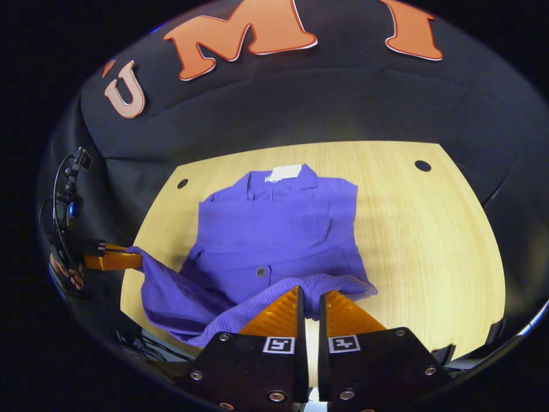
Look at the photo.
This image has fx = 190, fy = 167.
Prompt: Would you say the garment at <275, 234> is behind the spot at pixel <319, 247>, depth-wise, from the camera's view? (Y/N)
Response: Y.

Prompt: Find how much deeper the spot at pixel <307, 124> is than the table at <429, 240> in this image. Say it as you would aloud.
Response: Twenty-four centimetres.

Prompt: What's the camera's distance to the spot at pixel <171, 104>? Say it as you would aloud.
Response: Forty-four centimetres.

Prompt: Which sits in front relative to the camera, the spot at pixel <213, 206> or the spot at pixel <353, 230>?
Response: The spot at pixel <353, 230>.

